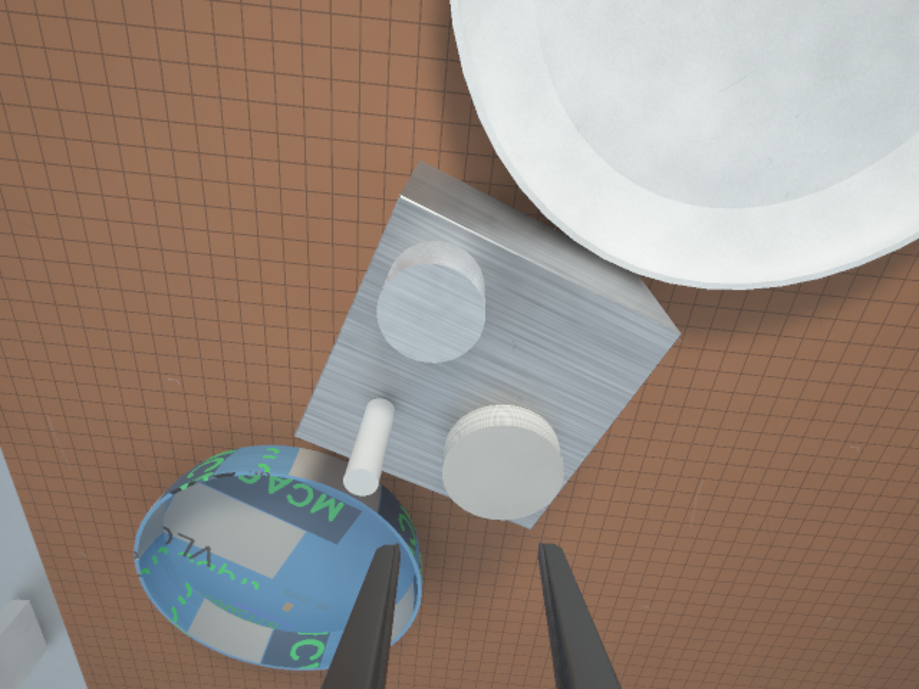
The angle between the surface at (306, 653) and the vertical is 5°.
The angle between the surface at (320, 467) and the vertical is 8°.
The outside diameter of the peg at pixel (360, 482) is 10 millimetres.
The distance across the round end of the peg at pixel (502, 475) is 41 millimetres.
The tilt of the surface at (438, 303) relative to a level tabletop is 0°.
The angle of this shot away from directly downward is 28°.
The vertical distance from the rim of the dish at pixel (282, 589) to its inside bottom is 20 millimetres.
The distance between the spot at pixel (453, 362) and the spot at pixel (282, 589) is 219 millimetres.
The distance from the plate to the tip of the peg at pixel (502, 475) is 12 millimetres.
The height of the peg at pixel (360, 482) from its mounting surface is 37 millimetres.
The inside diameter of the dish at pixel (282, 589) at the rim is 145 millimetres.
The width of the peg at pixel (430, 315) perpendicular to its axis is 30 millimetres.
